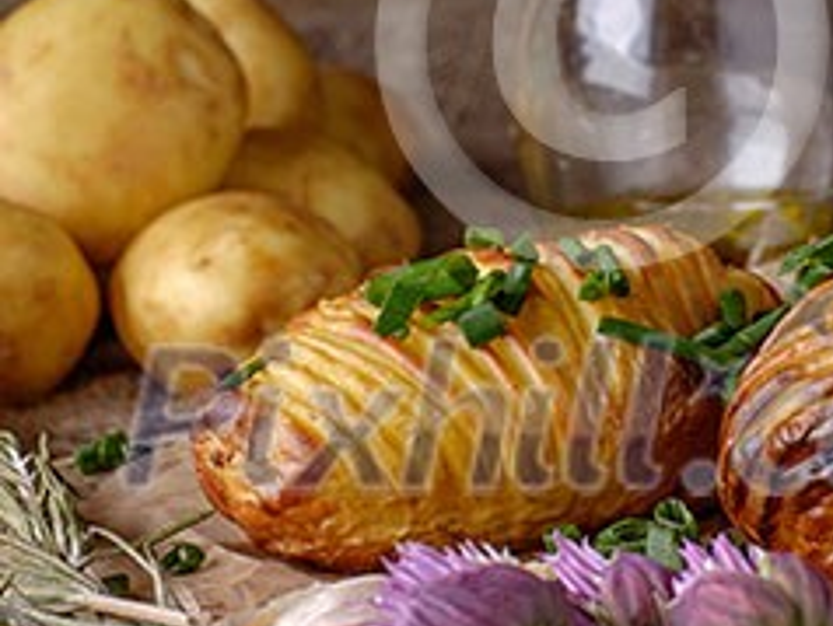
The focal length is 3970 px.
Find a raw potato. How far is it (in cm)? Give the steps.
Pixel: (225, 274)
Opposite edges: (113, 306), (344, 243)
Size in the image = √((344 - 113)² + (306 - 243)²) = 239 px
True size ≈ 4.5 cm
Depth = focal length × true size / size in the image = 3970 × 4.5 / 239 = 74.7 cm
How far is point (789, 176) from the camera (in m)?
0.781
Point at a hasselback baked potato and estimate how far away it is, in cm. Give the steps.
Pixel: (470, 396)
Opposite edges: (204, 480), (771, 299)
Size in the image = √((771 - 204)² + (480 - 299)²) = 595 px
True size ≈ 9.6 cm
Depth = focal length × true size / size in the image = 3970 × 9.6 / 595 = 64.1 cm
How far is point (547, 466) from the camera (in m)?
0.640
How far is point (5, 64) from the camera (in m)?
0.768
